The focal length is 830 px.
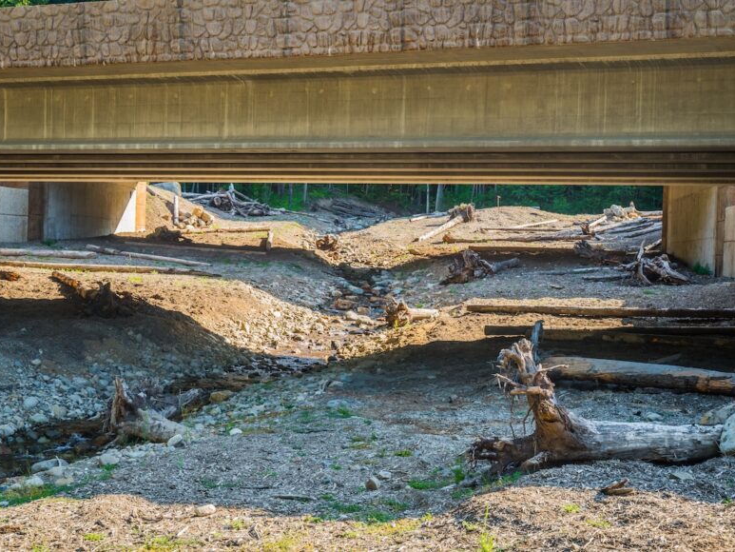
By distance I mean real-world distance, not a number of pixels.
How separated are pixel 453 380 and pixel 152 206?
21532 millimetres

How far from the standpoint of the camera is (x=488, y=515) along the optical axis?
18.2ft

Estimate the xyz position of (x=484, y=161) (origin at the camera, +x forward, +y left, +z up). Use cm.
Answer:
(1218, -171, 168)

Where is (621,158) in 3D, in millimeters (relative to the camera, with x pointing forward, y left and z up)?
(11808, -3604, 1667)

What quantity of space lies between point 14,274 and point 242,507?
44.1 ft

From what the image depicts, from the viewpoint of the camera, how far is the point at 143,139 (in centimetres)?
1228

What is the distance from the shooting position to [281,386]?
12.9m

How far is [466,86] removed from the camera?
36.8ft

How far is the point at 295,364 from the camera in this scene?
49.7ft

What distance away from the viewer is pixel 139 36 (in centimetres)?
1135

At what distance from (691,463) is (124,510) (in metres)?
4.41

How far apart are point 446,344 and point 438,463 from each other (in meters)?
7.55

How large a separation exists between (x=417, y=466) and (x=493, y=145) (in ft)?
17.1

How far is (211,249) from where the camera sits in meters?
25.5

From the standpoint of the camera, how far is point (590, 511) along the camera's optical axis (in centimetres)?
553

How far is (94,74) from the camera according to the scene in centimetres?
1223

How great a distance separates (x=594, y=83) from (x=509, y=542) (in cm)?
734

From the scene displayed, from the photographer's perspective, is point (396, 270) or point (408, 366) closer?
point (408, 366)

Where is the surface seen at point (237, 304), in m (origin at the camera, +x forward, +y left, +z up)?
(18.46, 2.90, -0.62)

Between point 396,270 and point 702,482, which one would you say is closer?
point 702,482

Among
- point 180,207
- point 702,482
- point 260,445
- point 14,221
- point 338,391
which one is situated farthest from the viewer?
point 180,207

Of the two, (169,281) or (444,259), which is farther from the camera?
(444,259)

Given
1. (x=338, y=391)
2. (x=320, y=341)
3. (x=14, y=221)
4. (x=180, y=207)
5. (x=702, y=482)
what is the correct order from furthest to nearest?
(x=180, y=207) → (x=14, y=221) → (x=320, y=341) → (x=338, y=391) → (x=702, y=482)
